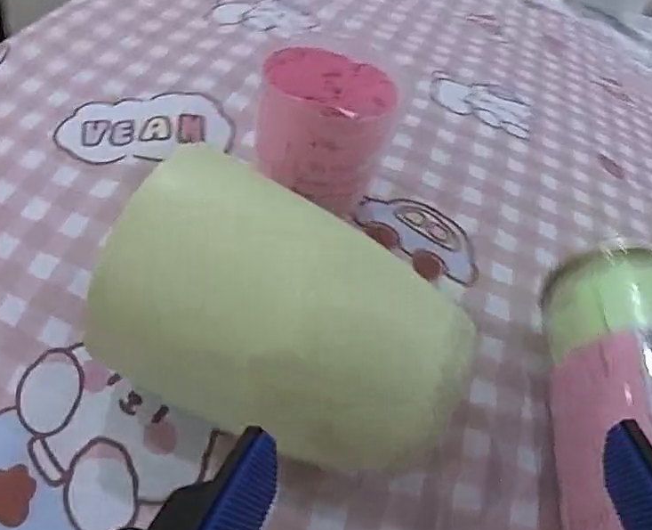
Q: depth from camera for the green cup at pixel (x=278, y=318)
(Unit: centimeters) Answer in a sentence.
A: The camera is separated from the green cup at pixel (x=278, y=318) by 14.0 centimeters.
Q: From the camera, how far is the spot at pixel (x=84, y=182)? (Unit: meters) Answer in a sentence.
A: The z-distance from the camera to the spot at pixel (x=84, y=182) is 0.243 meters.
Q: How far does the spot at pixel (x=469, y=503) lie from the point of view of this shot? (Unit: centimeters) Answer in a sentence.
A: From the lens, the spot at pixel (x=469, y=503) is about 18.4 centimeters away.
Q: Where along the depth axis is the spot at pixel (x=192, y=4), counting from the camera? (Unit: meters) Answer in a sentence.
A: The spot at pixel (x=192, y=4) is at a depth of 0.371 meters.
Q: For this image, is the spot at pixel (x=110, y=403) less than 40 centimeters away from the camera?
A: yes
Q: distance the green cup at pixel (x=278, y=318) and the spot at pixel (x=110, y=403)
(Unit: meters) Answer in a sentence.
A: The real-world distance between the green cup at pixel (x=278, y=318) and the spot at pixel (x=110, y=403) is approximately 0.086 meters.
